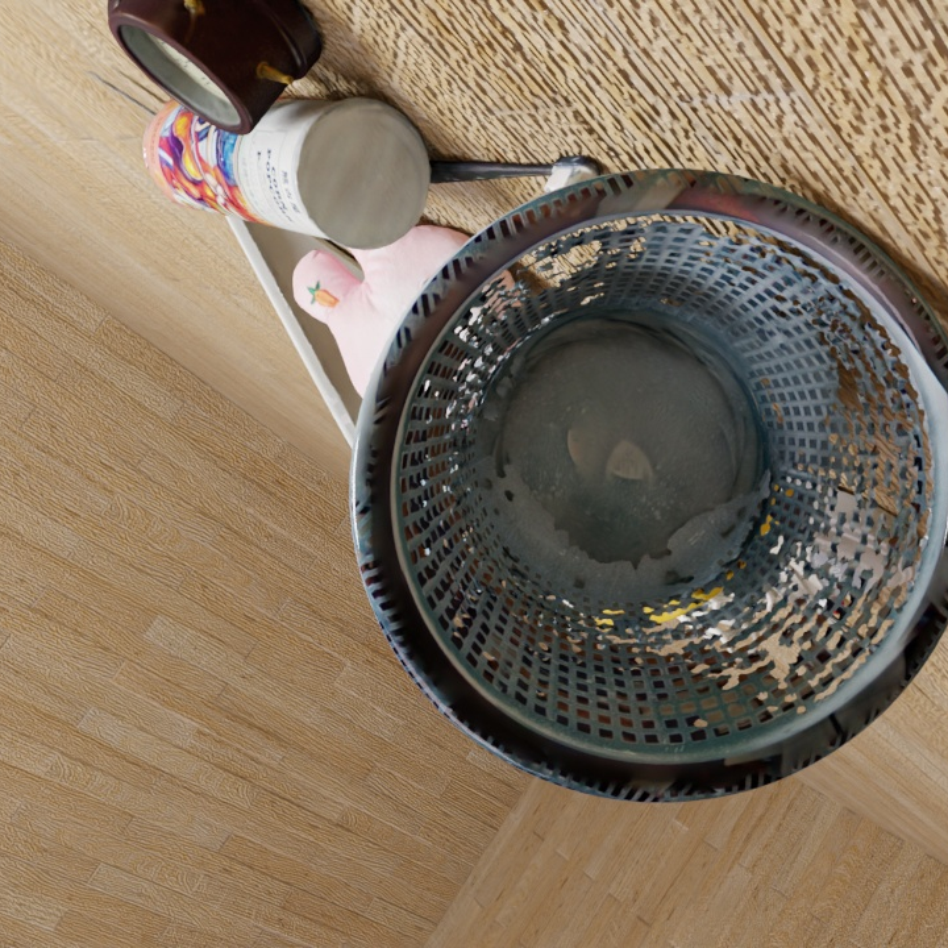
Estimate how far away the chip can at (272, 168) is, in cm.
65.3
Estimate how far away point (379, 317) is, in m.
0.682
